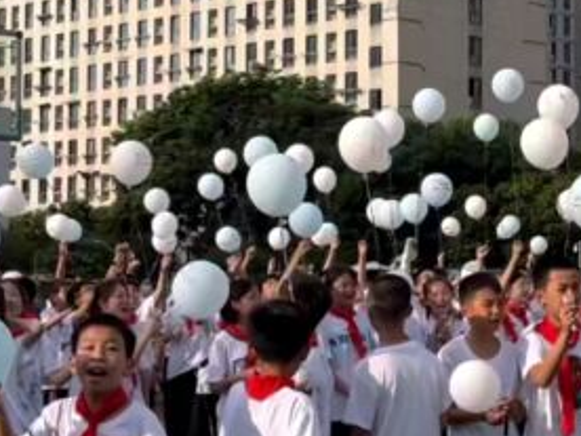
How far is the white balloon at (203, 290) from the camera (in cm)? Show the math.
Endpoints: (170, 290), (229, 290)
True size ~ 22.3 cm
Size in pixels = 229 - 170 = 59 px
Focal length ~ 1660 px
Distance from the camera = focal length * true size / size in pixels = 1660 * 22.3 / 59 = 627.4 cm
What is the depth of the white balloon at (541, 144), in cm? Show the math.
Endpoints: (544, 118), (544, 170)
True size ~ 32.6 cm
Size in pixels = 170 - 118 = 52 px
Distance from the camera = focal length * true size / size in pixels = 1660 * 32.6 / 52 = 1040.7 cm
